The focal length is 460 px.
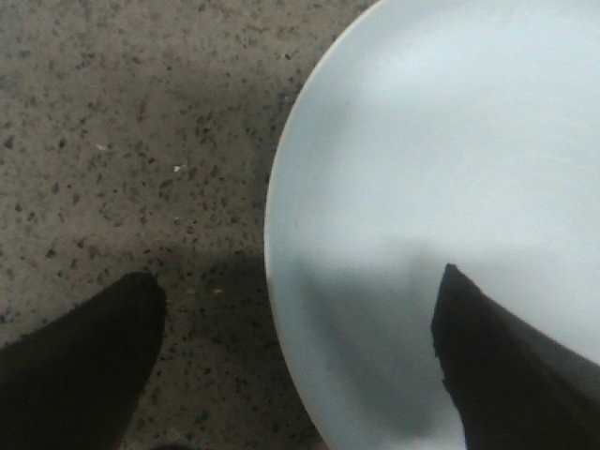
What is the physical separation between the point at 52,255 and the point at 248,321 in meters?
0.064

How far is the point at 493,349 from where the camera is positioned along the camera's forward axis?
87 millimetres

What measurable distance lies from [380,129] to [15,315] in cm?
12.7

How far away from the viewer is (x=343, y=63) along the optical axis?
0.466 feet

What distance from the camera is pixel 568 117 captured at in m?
0.166

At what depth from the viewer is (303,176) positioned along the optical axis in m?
0.139

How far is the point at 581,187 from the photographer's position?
0.161m

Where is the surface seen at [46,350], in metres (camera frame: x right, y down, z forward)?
(-0.040, 0.023, 0.073)

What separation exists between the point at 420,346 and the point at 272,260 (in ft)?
0.187

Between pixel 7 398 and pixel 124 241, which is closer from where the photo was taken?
pixel 7 398

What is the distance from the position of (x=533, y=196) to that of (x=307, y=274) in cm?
8.5

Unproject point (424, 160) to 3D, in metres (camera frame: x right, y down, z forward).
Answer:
(0.042, -0.015, 0.158)

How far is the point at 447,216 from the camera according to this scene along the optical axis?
156mm

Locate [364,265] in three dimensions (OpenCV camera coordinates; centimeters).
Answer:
(2.1, 2.0, 15.0)

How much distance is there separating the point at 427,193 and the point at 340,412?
2.95 inches

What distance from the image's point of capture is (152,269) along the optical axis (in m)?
0.145

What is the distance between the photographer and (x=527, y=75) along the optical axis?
0.165 metres

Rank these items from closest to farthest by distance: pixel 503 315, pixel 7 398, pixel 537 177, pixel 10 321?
pixel 7 398
pixel 503 315
pixel 10 321
pixel 537 177

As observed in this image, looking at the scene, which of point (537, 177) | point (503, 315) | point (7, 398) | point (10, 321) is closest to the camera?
point (7, 398)

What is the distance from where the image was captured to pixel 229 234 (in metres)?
0.149

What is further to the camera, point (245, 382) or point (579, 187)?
point (579, 187)

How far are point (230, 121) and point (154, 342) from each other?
3.10 inches
